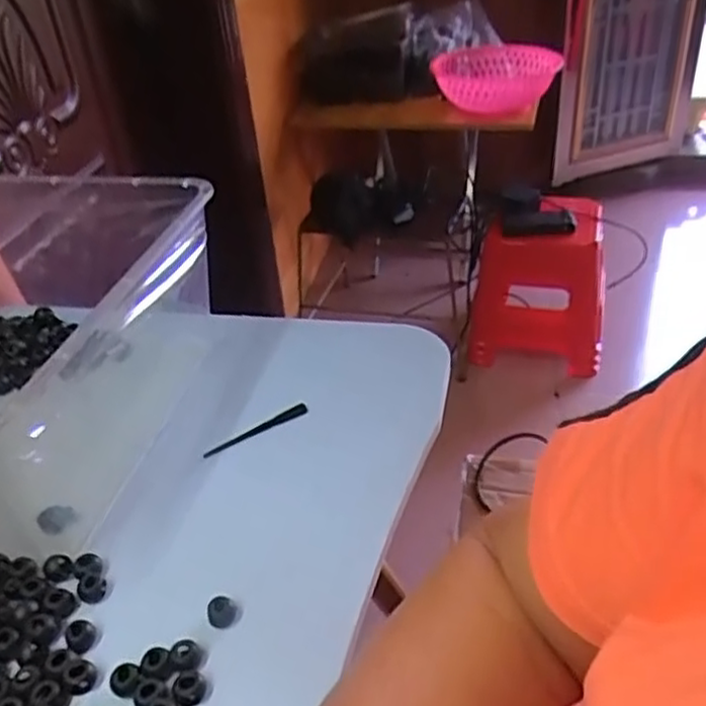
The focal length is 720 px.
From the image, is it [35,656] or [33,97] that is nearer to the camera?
[35,656]

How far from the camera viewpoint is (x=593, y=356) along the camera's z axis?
1741 mm

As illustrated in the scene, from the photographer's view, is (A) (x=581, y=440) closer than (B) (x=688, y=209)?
Yes

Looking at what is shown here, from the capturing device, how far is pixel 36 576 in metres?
0.46

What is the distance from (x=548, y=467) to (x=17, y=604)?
34.7 cm

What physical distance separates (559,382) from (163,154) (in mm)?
1117

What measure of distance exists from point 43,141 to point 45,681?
1.08m

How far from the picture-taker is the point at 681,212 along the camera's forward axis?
2.47 m

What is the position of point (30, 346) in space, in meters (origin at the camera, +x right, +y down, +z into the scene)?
(-0.299, -0.006, 0.665)

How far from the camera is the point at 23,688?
1.308 feet

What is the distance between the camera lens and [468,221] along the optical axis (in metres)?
1.79

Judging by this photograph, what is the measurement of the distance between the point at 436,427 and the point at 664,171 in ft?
7.49

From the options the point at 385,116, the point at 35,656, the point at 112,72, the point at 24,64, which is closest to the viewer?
the point at 35,656

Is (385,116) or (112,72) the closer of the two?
(112,72)

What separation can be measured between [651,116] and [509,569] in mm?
2294

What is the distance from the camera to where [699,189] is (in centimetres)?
247.8

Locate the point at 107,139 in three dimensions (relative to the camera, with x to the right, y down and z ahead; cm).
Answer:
(-49.3, -43.0, 144.1)

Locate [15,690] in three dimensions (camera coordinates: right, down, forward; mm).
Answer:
(-188, 188, 398)

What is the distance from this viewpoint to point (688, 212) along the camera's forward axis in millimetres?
2492

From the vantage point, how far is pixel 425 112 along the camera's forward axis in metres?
2.11

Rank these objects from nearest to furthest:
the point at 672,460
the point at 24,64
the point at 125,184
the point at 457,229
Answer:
the point at 672,460 < the point at 125,184 < the point at 24,64 < the point at 457,229

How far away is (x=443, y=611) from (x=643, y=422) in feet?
0.37

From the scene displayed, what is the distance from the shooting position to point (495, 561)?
0.31m
